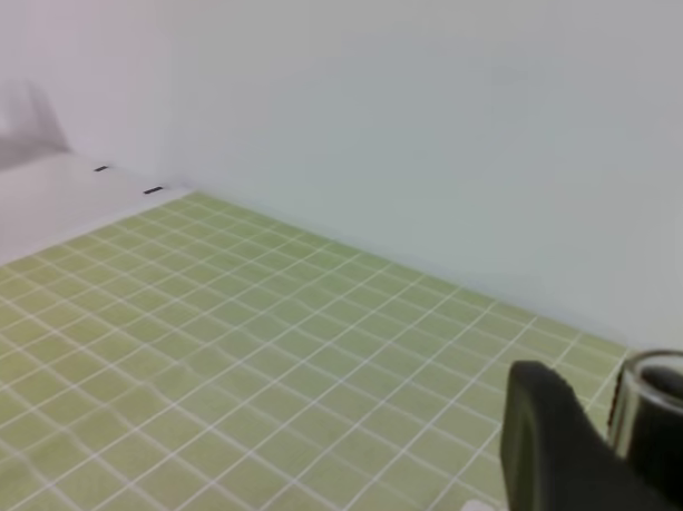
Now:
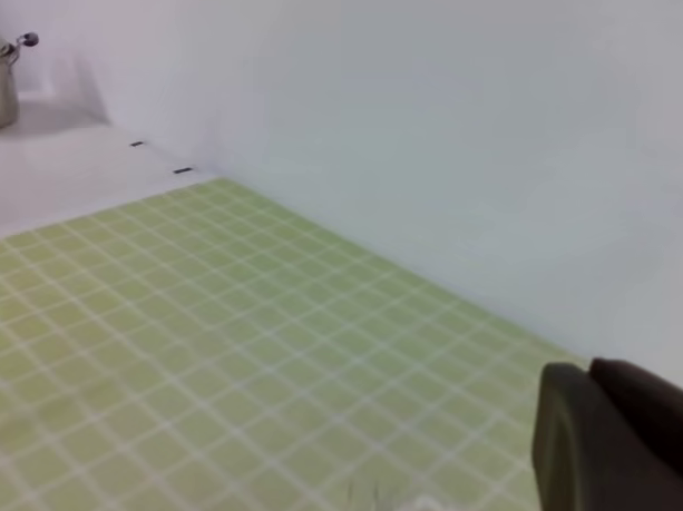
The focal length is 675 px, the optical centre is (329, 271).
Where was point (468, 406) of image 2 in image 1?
[489, 396]
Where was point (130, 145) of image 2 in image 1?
[94, 170]
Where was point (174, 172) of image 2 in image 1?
[145, 192]
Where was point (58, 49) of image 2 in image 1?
[9, 80]
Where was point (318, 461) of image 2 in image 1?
[341, 473]
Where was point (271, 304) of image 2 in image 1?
[266, 314]
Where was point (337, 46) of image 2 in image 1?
[304, 40]
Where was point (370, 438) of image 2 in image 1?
[393, 441]
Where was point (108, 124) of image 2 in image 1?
[69, 152]
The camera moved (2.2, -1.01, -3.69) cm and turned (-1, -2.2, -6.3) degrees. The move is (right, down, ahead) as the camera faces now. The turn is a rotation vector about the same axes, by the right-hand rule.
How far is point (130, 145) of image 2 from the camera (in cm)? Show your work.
Same point in image 1: (94, 170)
Lens distortion: small
Corrected for the turn = (94, 170) rotated by (1, 2.2, 6.3) degrees = (135, 136)
Parallax in y = 136 − 145 = -9 px, too small to triangulate
Depth by eye ≈ 121.9 cm
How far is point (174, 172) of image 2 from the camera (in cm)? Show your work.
Same point in image 1: (145, 192)
Lens distortion: small
Corrected for the turn = (145, 192) rotated by (1, 2.2, 6.3) degrees = (182, 163)
Parallax in y = 163 − 172 = -9 px, too small to triangulate
Depth by eye ≈ 112.6 cm
